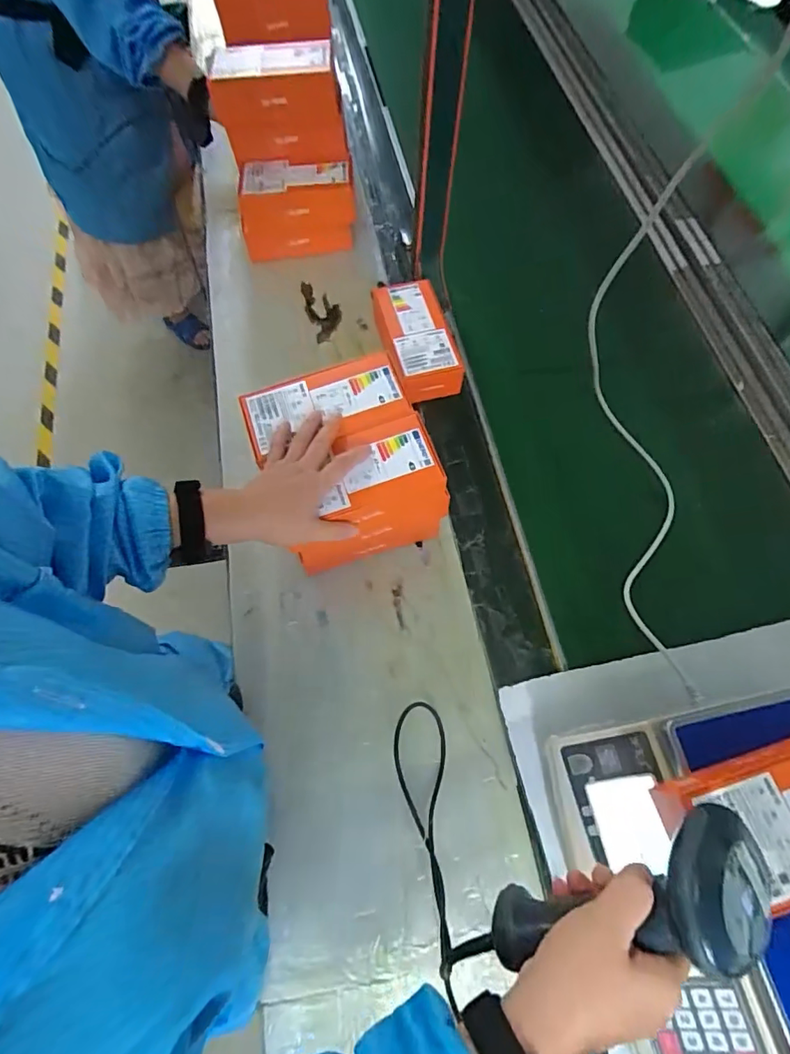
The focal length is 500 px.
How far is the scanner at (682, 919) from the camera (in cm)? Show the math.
Edge pixels: (497, 896), (772, 894)
True size ~ 17.7 cm
Apparent size = sqrt((772 - 497)**2 + (896 - 894)**2) = 275 px
Distance = focal length * true size / apparent size = 500 * 17.7 / 275 = 32.2 cm
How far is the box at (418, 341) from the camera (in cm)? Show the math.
Edge pixels: (394, 285), (441, 398)
True size ~ 19.0 cm
Apparent size = sqrt((441 - 394)**2 + (398 - 285)**2) = 122 px
Distance = focal length * true size / apparent size = 500 * 19.0 / 122 = 77.9 cm
